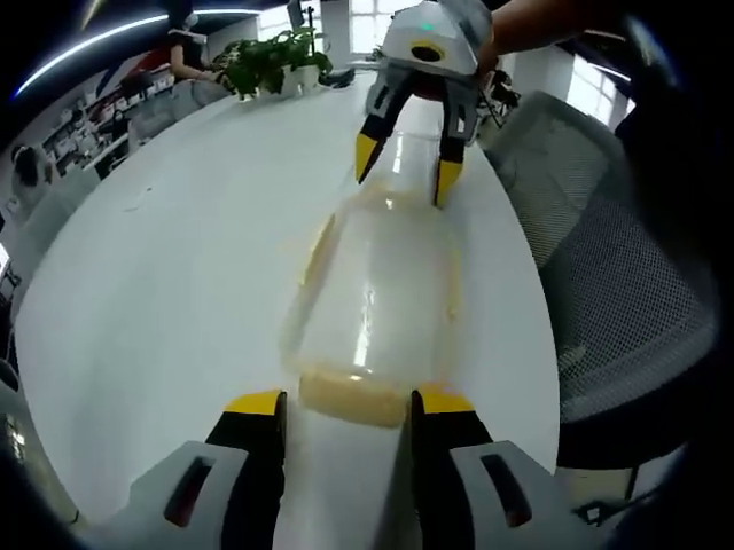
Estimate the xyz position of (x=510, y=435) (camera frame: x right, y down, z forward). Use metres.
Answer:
(0.100, 0.104, 0.112)

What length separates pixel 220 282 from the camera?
7.33 inches

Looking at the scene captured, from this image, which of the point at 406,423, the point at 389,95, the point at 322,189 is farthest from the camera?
the point at 322,189

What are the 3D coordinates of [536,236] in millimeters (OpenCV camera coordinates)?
(221, -52, 242)

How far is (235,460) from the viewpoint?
4.9 centimetres

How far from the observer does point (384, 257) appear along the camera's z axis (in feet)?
0.658

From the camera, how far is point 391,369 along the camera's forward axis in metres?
0.146

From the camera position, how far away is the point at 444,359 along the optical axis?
14.8cm

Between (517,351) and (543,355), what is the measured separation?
0.088 feet

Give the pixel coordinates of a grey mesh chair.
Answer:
(596, 264)

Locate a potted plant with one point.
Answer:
(270, 63)

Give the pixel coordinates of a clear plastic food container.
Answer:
[376,292]

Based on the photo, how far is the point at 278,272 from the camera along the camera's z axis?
0.631 ft

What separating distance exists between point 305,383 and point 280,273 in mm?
92

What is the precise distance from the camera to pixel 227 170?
31.3 cm

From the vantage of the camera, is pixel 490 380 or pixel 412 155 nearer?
pixel 490 380

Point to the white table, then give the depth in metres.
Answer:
(172, 264), 0.200 metres

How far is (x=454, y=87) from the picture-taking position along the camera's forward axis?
0.524 ft

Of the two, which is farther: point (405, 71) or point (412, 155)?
point (412, 155)

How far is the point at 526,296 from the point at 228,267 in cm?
26.5

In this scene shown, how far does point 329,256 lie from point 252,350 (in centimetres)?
9.7
